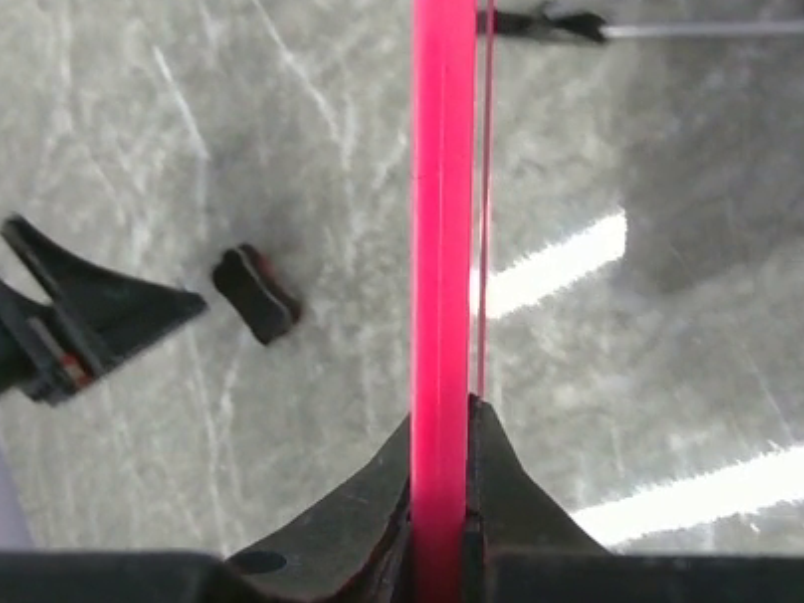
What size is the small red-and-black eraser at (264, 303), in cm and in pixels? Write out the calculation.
True size ≈ 7.2 cm
Opposite edges: (225, 254), (287, 331)
Size in the image = √((287 − 225)² + (331 − 254)²) = 99 px
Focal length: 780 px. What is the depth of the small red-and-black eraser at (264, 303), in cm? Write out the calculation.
Distance = focal length × true size / size in the image = 780 × 7.2 / 99 = 56.7 cm
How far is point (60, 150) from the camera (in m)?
0.692
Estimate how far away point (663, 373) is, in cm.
41.5
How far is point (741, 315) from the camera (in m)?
0.388
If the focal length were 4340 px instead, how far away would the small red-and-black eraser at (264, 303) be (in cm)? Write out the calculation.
Distance = focal length × true size / size in the image = 4340 × 7.2 / 99 = 315.6 cm
